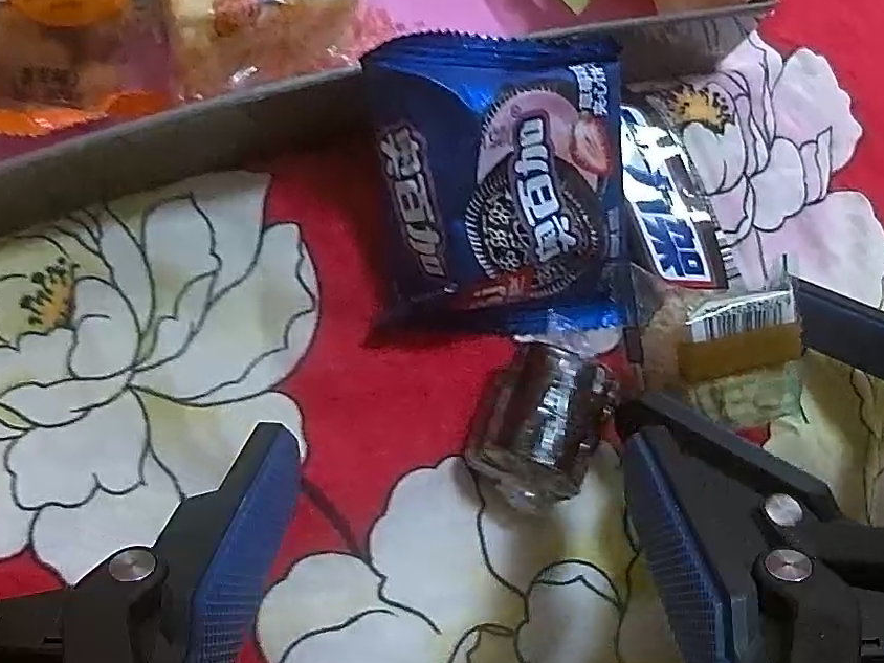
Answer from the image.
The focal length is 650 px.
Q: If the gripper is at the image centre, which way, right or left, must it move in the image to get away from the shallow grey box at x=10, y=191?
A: right
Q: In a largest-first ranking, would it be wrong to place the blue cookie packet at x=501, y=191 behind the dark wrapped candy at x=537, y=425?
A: yes
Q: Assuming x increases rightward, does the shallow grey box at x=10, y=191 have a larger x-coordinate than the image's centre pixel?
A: no
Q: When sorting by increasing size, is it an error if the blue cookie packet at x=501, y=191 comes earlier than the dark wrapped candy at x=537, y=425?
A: yes
